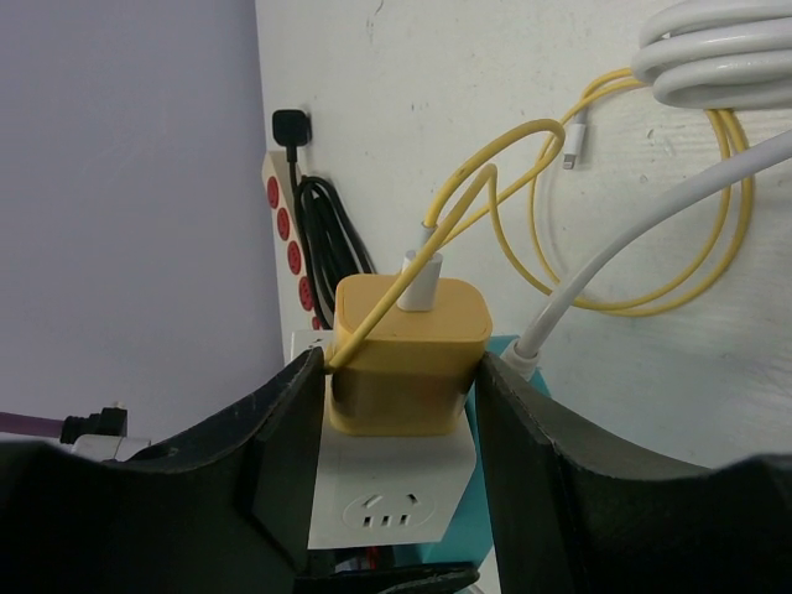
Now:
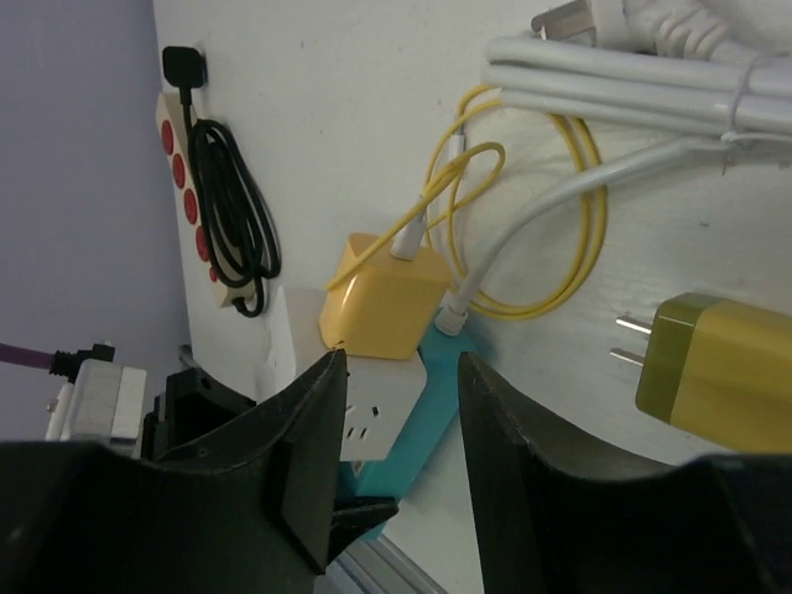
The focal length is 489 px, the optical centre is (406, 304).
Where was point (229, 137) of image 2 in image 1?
[332, 192]
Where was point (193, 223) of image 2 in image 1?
[296, 273]
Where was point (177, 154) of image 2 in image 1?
[282, 208]
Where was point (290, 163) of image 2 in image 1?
[395, 217]
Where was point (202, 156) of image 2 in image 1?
[307, 211]
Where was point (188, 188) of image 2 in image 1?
[293, 240]
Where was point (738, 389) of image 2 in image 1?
out of view
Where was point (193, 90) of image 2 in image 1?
[298, 148]
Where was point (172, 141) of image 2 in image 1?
[277, 196]
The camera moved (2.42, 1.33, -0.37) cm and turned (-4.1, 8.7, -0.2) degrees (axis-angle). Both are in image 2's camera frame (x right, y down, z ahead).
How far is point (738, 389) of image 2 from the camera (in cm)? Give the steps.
Match in image 1: out of view, so can't triangulate
Estimated depth ≈ 14.0 cm
